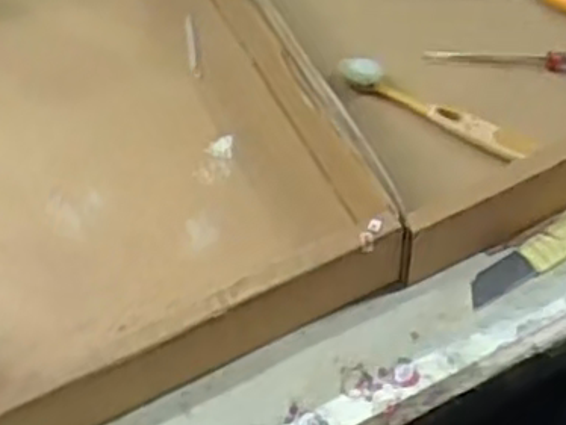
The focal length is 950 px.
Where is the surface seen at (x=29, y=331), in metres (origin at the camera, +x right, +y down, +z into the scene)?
(-0.125, 0.060, 0.486)

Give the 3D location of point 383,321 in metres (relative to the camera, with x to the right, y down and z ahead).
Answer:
(0.051, 0.055, 0.480)

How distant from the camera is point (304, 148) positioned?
0.532m

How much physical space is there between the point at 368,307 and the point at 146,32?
0.233 m

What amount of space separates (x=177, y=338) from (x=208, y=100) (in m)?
0.181

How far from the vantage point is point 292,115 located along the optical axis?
53.6 centimetres

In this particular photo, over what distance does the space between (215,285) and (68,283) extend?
0.074 m

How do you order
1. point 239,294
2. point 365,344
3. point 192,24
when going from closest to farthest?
point 239,294 < point 365,344 < point 192,24

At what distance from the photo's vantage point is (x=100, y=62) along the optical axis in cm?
58.0

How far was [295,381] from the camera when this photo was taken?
1.535ft

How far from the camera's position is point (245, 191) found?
1.707 ft

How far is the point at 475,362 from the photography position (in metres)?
0.467

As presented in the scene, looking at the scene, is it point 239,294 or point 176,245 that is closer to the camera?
point 239,294

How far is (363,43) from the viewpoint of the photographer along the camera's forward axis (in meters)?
0.564

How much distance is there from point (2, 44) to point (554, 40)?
13.19 inches

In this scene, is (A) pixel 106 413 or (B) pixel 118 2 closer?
(A) pixel 106 413

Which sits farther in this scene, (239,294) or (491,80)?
(491,80)

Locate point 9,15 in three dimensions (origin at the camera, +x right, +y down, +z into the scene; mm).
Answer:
(-169, -123, 621)

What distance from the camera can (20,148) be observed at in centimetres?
55.3

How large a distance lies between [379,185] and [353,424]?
115 millimetres

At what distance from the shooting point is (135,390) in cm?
44.8

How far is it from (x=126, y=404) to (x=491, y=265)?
0.197 m

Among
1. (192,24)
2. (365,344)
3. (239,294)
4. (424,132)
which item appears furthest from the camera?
(192,24)
